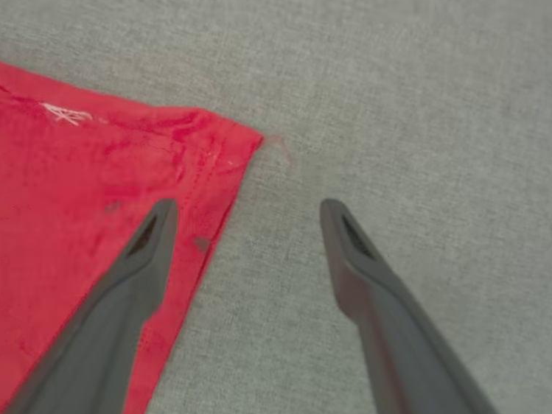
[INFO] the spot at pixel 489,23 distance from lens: 0.184 meters
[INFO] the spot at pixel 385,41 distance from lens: 0.172 meters
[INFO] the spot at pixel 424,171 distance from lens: 0.173 meters
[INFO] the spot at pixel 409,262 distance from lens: 0.171 meters
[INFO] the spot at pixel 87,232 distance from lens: 0.143 meters
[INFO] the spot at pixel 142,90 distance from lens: 0.150 meters
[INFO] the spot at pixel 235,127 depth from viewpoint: 0.154 meters
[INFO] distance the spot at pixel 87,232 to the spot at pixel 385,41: 0.161 meters
